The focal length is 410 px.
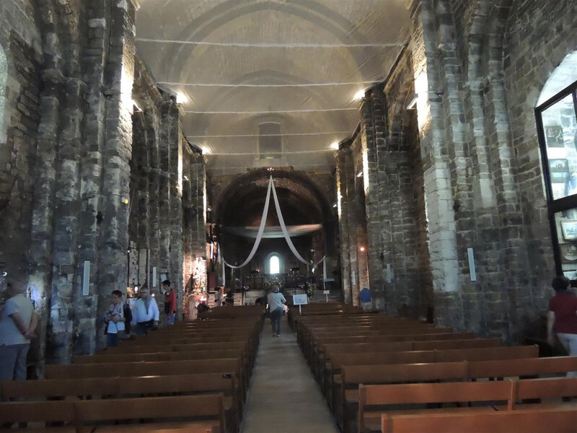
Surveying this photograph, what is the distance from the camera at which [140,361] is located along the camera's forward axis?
15.8ft

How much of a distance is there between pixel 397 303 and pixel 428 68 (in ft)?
24.3

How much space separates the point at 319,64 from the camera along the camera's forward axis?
14.8m

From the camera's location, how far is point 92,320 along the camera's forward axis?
775 cm

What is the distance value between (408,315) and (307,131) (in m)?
10.4

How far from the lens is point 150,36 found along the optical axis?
11.8 metres

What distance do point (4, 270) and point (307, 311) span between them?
8.41m

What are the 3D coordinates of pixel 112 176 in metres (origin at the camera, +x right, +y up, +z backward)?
(-3.62, 0.82, -8.52)

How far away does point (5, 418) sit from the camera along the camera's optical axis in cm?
278

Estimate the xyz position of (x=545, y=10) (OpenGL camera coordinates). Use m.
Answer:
(4.41, 3.53, -7.10)

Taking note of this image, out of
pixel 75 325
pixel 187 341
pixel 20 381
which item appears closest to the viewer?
pixel 20 381

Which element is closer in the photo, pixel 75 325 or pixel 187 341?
pixel 187 341

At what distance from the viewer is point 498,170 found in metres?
7.98

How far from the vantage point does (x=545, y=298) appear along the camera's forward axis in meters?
7.23

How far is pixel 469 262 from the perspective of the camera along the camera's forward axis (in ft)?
26.2

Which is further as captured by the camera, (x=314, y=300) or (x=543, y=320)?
(x=314, y=300)

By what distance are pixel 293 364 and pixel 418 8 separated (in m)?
8.39

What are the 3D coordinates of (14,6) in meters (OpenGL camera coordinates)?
(-4.74, 3.64, -7.16)

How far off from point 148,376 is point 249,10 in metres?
11.6

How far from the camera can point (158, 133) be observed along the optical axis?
14.4 m

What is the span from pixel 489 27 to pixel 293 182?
2018 cm

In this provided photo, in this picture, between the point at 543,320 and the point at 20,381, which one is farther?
the point at 543,320

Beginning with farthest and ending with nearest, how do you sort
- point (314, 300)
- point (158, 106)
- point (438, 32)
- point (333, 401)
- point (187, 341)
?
point (314, 300) > point (158, 106) > point (438, 32) > point (187, 341) > point (333, 401)
